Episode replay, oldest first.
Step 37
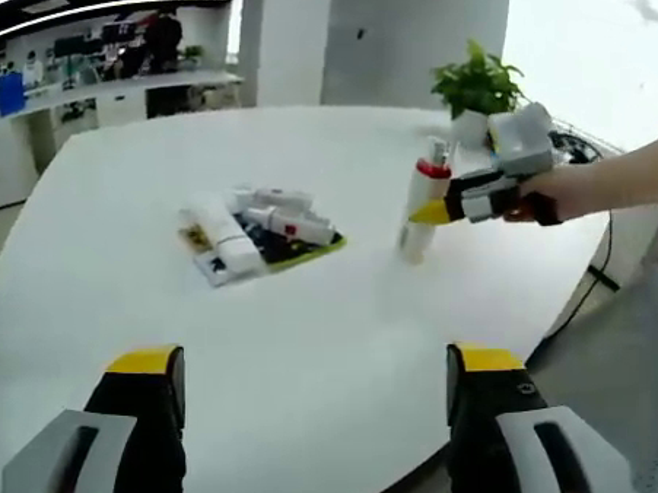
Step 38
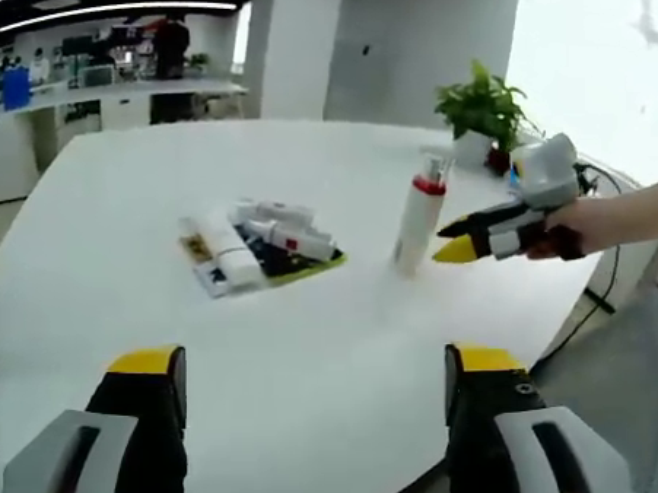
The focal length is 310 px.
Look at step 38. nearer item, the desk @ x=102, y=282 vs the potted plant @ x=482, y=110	The desk.
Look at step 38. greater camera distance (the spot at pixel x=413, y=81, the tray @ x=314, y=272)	The spot at pixel x=413, y=81.
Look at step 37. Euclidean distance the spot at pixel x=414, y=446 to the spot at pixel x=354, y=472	0.053 m.
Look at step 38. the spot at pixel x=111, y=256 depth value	0.333 m.
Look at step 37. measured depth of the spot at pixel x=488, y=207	0.306 m.
